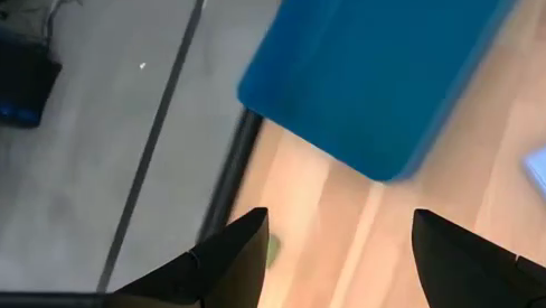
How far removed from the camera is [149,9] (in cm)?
214.6

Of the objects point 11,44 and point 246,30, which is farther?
point 11,44

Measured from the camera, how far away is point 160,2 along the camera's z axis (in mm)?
2106

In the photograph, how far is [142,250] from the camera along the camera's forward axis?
1.724 meters

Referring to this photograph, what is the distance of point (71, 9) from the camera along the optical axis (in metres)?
2.651

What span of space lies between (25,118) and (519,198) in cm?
285.2

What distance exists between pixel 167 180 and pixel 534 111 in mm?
1638

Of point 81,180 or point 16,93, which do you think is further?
point 16,93

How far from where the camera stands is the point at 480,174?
0.934 ft

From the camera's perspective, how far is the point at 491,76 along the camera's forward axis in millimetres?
295

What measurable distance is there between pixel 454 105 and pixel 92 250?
6.633 feet

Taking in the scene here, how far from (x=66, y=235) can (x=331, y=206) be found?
212.7 cm

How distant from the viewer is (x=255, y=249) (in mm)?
87

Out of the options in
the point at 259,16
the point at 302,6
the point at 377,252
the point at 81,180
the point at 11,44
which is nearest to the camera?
the point at 377,252

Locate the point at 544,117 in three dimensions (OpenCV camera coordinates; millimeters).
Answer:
(216, -30, 268)

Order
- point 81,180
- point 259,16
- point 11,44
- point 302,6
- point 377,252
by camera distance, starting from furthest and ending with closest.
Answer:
point 11,44
point 81,180
point 259,16
point 302,6
point 377,252

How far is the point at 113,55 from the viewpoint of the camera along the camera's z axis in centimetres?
223.3

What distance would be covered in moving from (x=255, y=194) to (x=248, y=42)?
4.532 feet

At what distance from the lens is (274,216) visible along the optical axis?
38.3 centimetres

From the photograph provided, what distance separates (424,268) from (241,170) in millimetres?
327

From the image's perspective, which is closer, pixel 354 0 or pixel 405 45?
pixel 405 45

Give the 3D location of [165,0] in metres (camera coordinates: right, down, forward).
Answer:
(-0.595, -0.853, 2.084)

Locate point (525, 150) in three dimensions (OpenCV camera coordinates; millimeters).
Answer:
(202, -3, 271)
